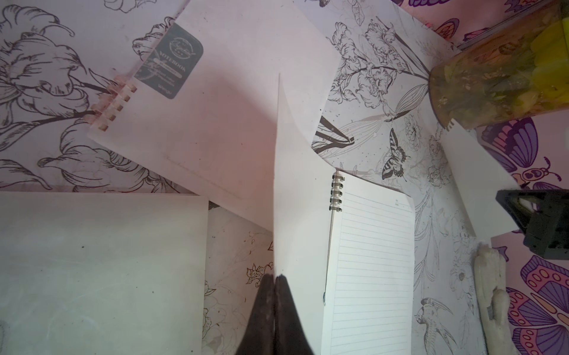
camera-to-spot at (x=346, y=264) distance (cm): 26.2
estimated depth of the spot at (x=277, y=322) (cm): 6.8
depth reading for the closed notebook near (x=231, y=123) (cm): 20.1
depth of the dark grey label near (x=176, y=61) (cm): 18.3
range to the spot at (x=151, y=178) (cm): 17.2
